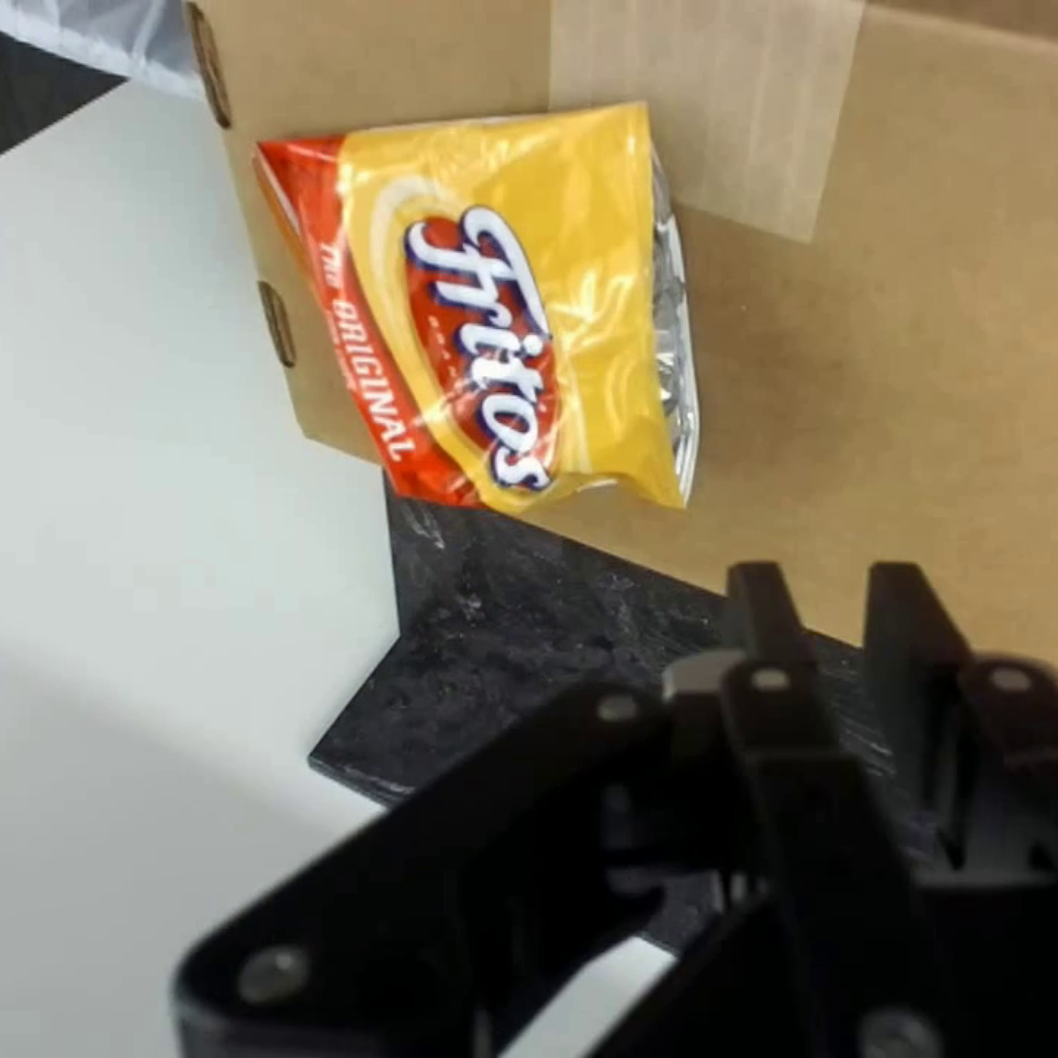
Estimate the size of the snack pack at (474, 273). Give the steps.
True span ≈ 10.9 cm
Opposite edges: (459, 122), (499, 509)
Span in pixels = √((499 - 459)² + (509 - 122)²) = 389 px
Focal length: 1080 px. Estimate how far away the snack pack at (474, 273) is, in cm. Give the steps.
Distance from the camera = focal length × true span / span in pixels = 1080 × 10.9 / 389 = 30.3 cm
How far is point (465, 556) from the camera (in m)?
0.63
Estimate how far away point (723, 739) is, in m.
0.12
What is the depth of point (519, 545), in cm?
59.7
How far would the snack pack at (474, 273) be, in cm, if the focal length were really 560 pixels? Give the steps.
Distance from the camera = focal length × true span / span in pixels = 560 × 10.9 / 389 = 15.7 cm
